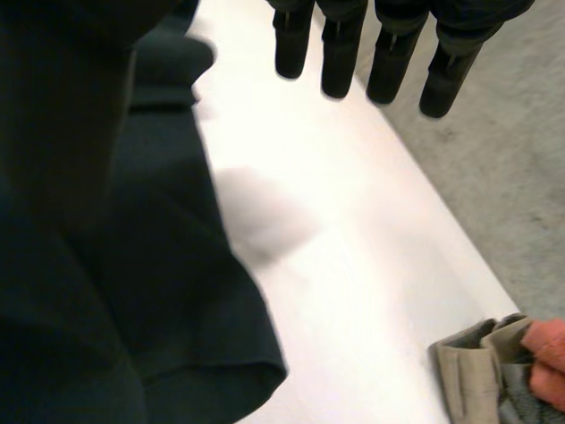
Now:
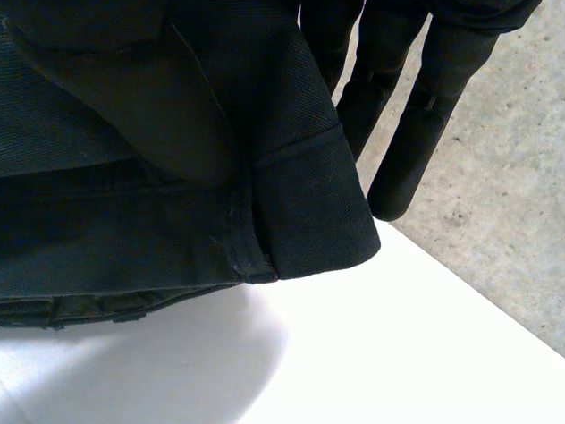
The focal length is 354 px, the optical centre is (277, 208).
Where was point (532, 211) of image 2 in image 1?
[509, 142]
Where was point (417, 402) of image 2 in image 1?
[339, 212]
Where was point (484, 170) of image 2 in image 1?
[483, 97]
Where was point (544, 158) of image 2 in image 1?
[536, 98]
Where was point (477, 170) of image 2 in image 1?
[478, 96]
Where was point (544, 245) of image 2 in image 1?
[507, 173]
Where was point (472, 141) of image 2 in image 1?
[483, 69]
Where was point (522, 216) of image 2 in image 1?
[499, 145]
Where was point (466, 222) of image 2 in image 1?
[453, 139]
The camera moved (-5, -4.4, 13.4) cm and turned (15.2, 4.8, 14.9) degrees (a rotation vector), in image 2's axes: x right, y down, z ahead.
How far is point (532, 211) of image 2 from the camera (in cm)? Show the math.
Same point in image 1: (509, 142)
Lens distortion: small
Without the rotation = (509, 142) rotated by (-15.2, -4.8, -14.9) degrees = (451, 187)
Parallax in x = 451 − 532 = -81 px
Pixels from centre = 451 − 277 = 174 px
Depth = (focal length × move right − pixels from centre × move ahead) ÷ parallax = (354 × (-5) − 174 × 13.4) ÷ (-81) = (-1770 − 2331.6) ÷ (-81) = -4101.6 ÷ (-81) = 50.6 cm
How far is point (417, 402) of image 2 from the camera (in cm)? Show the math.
Same point in image 1: (339, 212)
Lens distortion: small
Without the rotation = (339, 212) rotated by (-15.2, -4.8, -14.9) degrees = (322, 294)
Parallax in y = 294 − 402 = -108 px
Pixels from centre = 294 − 208 = 86 px
Depth = (focal length × move down − pixels from centre × move ahead) ÷ parallax = (354 × (-4.4) − 86 × 13.4) ÷ (-108) = (-1557.6 − 1152.4) ÷ (-108) = -2710 ÷ (-108) = 25.1 cm
